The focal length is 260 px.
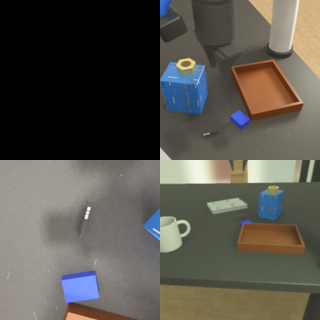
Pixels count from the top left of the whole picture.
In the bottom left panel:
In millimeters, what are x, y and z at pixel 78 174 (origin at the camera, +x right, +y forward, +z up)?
(-1, 276, 70)

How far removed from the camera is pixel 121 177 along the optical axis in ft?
0.912

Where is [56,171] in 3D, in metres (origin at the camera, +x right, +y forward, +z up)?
(-0.025, 0.274, 0.072)

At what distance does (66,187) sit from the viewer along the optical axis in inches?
10.97

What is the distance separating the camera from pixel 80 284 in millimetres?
290

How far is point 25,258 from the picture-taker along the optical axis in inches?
11.67

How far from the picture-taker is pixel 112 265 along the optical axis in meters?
0.301

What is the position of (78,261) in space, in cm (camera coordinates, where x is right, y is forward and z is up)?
(-0.1, 29.9, -2.5)

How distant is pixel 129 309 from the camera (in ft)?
1.036

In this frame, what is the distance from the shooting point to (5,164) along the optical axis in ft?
0.889

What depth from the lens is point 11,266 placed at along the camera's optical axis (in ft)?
0.979

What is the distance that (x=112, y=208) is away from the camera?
0.286 metres
